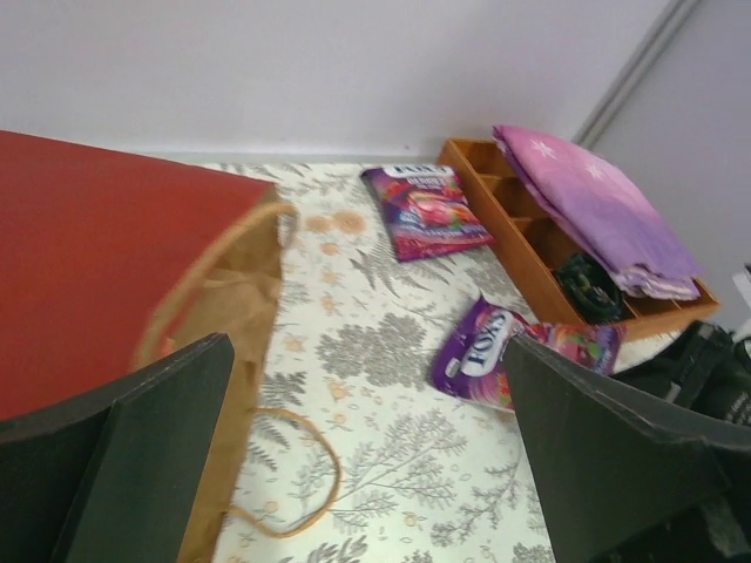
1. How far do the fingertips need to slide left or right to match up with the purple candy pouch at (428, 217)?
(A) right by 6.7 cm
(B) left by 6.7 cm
A
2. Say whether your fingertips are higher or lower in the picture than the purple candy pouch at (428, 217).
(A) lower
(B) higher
A
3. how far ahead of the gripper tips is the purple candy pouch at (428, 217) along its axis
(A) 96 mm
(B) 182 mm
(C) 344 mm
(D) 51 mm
C
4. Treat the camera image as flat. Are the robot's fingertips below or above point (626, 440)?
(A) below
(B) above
B
